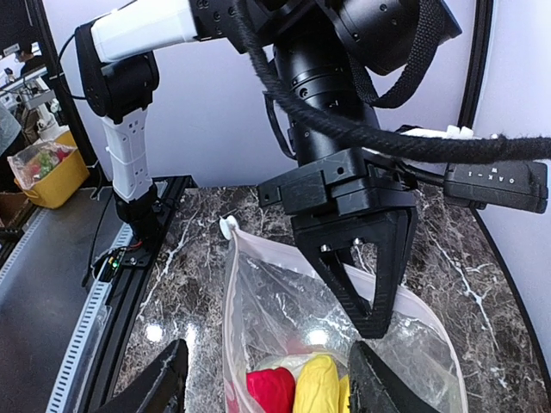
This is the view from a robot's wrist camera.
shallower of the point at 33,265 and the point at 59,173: the point at 33,265
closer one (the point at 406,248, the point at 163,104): the point at 406,248
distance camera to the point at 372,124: 16.5 centimeters
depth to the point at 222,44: 55.7 centimeters
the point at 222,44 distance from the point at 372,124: 51.7 centimeters
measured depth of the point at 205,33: 19.3 centimeters
